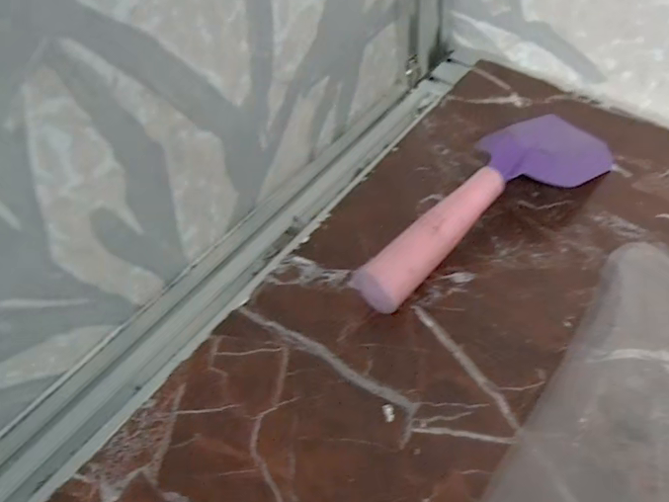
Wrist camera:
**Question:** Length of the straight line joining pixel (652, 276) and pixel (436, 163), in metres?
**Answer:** 0.149 metres

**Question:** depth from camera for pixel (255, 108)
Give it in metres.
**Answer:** 0.446 metres

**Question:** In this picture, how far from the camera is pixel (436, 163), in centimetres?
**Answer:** 42.2 centimetres

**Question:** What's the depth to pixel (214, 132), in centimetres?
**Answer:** 42.6 centimetres

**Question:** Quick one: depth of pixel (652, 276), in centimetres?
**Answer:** 34.4 centimetres

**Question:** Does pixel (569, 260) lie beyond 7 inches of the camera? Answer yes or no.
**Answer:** yes

